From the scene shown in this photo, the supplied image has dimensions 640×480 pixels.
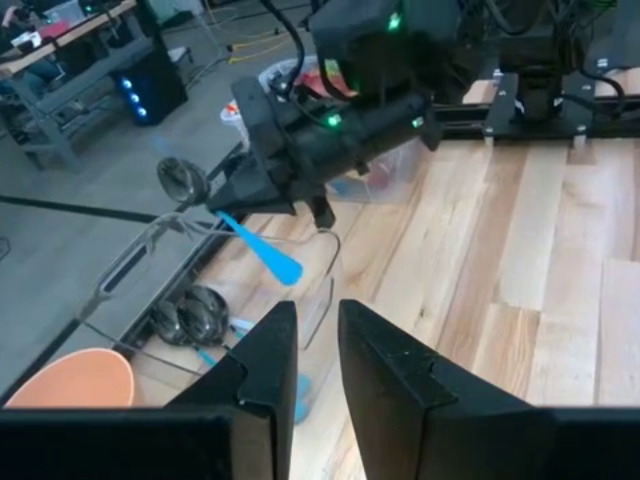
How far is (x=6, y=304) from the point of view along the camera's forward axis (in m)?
2.134

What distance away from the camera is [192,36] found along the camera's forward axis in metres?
4.878

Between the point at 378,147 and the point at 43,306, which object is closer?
the point at 378,147

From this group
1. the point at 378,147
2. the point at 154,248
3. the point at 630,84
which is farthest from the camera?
the point at 630,84

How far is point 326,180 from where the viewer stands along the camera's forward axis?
38.1 centimetres

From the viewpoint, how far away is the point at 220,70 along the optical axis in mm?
4139

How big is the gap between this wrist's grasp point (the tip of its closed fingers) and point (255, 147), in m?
0.237

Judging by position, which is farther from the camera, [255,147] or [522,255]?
[522,255]

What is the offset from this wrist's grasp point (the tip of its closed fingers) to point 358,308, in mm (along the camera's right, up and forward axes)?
(8, 4, -9)

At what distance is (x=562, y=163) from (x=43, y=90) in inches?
137.12

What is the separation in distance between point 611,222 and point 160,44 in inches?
148.58

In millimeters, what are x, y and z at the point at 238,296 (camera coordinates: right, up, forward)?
(-103, -71, 531)

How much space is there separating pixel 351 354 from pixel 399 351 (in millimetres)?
17

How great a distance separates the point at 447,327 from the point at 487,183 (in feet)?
0.765

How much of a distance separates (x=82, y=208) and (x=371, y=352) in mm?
3081

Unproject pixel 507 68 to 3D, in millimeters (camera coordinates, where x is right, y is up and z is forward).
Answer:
(238, 219, 573)

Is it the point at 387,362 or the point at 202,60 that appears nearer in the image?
the point at 387,362

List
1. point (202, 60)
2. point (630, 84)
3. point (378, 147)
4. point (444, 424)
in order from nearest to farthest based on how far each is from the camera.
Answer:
point (444, 424)
point (378, 147)
point (630, 84)
point (202, 60)

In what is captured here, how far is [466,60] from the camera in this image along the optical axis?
0.359 m

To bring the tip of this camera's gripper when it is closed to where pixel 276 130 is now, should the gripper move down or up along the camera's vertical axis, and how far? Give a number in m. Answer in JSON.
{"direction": "up", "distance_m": 0.100}

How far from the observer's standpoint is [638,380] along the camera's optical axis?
0.352 meters

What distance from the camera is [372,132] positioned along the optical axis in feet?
1.180

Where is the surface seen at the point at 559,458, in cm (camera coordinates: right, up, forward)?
(2.0, -1.8, 3.8)

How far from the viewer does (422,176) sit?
0.621m

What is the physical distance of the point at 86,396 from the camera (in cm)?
41.5

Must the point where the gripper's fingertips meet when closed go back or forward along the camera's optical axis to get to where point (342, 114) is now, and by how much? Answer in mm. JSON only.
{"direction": "forward", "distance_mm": 250}

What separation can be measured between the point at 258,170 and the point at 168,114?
3560mm
